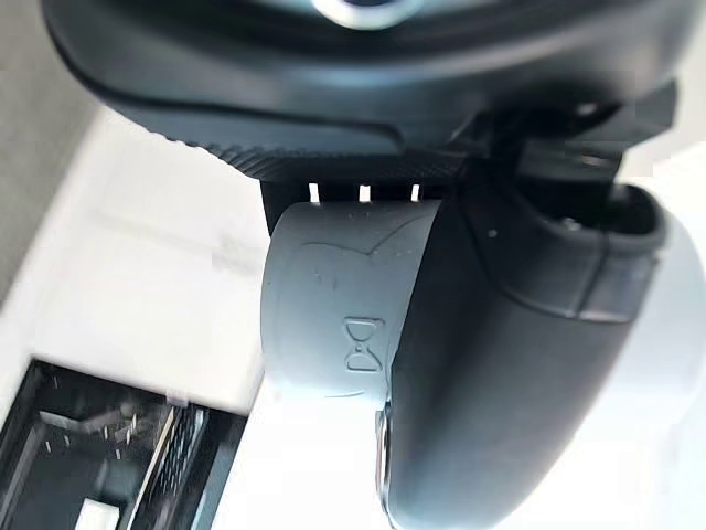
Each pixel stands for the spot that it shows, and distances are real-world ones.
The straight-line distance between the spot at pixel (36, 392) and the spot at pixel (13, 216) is 0.47 m.
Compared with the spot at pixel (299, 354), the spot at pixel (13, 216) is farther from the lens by 0.75 m.
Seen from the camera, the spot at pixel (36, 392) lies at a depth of 0.88 m.
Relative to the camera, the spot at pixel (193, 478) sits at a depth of 0.91 m.
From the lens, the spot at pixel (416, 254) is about 0.08 m away.
